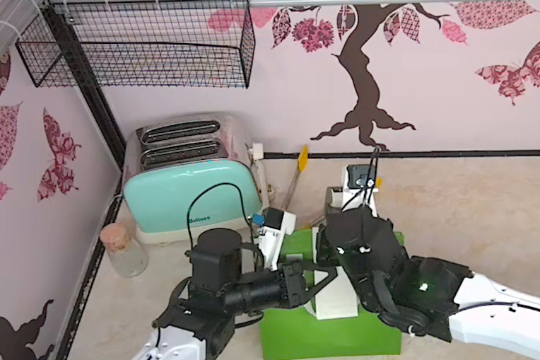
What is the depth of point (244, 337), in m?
0.939
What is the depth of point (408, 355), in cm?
91.7
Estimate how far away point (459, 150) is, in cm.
128.0
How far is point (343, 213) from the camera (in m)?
0.584
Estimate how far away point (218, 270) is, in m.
0.636
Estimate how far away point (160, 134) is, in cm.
102.8
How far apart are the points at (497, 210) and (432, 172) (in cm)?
17.6
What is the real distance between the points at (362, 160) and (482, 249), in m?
0.362
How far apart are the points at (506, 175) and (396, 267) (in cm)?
72.6
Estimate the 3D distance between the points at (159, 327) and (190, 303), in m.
0.067
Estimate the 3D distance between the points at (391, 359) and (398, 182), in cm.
42.7
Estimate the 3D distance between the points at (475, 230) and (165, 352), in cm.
72.1
